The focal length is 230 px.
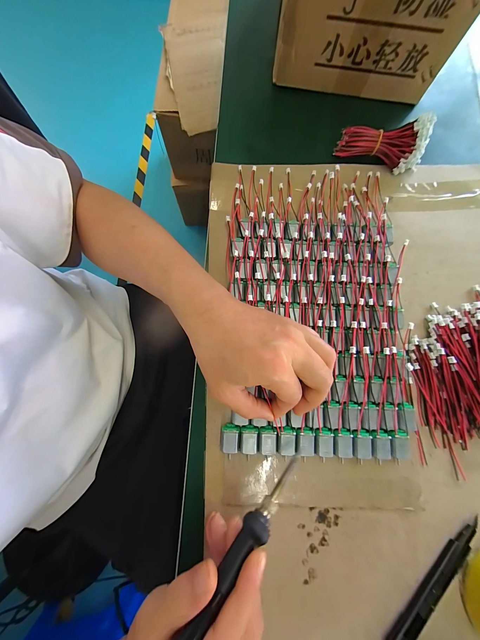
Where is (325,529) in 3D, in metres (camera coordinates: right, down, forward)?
(0.087, 0.213, 0.231)

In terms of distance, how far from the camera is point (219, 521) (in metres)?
0.21

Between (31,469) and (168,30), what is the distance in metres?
1.16

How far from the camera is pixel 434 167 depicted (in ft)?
1.05

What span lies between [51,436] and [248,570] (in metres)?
0.24

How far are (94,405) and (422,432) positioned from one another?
396mm

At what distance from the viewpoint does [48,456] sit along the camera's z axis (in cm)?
24.1

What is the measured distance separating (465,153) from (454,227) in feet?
0.44

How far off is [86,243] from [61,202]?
4.5cm

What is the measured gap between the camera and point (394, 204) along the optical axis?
30.9 centimetres

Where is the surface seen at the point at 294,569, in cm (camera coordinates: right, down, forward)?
(5.3, 24.5, 22.3)

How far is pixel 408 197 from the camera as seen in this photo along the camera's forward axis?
312mm

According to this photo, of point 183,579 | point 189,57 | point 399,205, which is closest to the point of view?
point 183,579

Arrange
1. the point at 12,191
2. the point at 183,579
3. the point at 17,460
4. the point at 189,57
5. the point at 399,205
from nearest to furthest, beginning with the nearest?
1. the point at 183,579
2. the point at 12,191
3. the point at 17,460
4. the point at 399,205
5. the point at 189,57

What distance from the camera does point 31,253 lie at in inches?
9.02

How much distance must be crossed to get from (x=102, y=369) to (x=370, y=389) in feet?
1.13

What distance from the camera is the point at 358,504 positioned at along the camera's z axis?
0.771 ft

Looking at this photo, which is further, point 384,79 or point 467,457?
point 384,79

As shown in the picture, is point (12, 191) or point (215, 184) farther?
point (215, 184)

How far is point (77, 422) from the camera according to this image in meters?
0.28

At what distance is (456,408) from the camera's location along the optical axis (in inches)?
9.87

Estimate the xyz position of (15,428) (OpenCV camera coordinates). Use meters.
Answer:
(-0.220, 0.106, 0.223)
